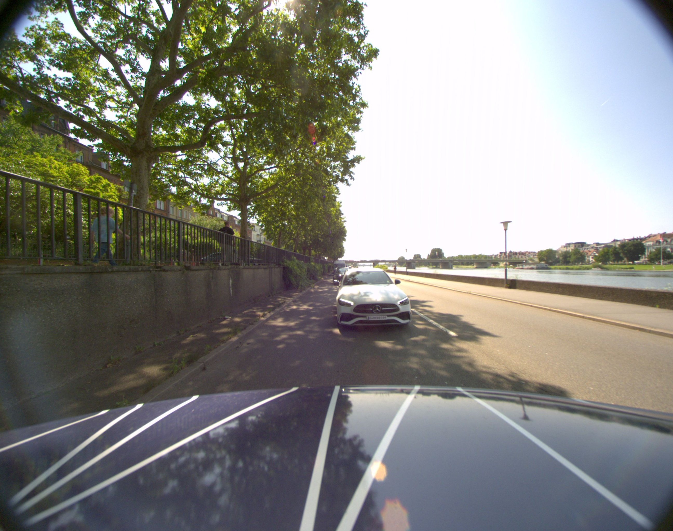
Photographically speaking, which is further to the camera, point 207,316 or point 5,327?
point 207,316

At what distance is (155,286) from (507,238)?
16545 mm

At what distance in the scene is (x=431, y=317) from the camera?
7.34m

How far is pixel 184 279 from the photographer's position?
517 centimetres

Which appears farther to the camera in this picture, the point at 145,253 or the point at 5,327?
the point at 145,253

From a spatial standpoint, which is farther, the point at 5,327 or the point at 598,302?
the point at 598,302

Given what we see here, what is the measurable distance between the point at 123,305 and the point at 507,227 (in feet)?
55.7

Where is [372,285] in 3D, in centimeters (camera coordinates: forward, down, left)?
(763, 54, -113)

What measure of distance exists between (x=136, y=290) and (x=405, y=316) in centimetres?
544

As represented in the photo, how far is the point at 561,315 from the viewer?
290 inches

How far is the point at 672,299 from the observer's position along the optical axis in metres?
7.03

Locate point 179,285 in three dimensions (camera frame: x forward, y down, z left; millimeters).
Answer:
(4970, 366, 3331)

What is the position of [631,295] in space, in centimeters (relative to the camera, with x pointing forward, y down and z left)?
(803, 92, -997)

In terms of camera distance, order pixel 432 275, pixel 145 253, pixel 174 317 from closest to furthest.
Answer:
1. pixel 145 253
2. pixel 174 317
3. pixel 432 275

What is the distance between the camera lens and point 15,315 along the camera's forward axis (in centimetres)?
246

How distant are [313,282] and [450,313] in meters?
14.6

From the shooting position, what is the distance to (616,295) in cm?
846

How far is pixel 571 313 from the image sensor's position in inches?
297

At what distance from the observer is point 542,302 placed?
31.5 feet

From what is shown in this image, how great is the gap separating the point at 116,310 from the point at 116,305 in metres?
0.08

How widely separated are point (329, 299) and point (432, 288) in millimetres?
8973

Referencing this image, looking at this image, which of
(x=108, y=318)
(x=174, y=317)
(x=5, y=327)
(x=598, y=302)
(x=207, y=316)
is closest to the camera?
(x=5, y=327)

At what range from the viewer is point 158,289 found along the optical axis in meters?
4.42
